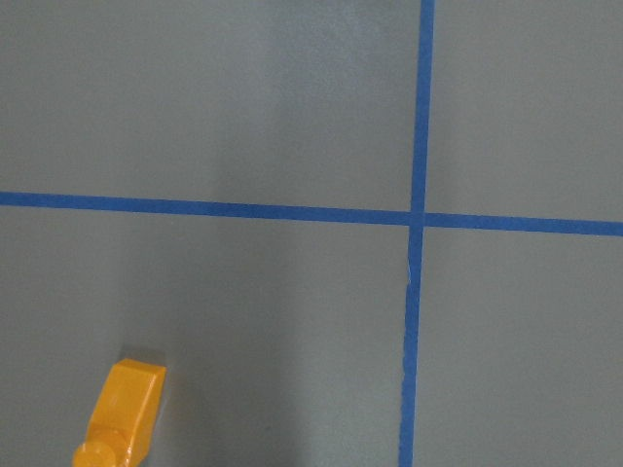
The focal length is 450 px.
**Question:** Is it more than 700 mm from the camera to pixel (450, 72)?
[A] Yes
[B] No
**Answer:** [B] No

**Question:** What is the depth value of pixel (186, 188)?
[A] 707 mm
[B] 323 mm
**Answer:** [B] 323 mm

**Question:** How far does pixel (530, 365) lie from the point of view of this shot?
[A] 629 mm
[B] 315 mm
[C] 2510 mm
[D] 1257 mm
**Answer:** [B] 315 mm

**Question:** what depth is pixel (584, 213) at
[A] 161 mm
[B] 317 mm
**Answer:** [B] 317 mm

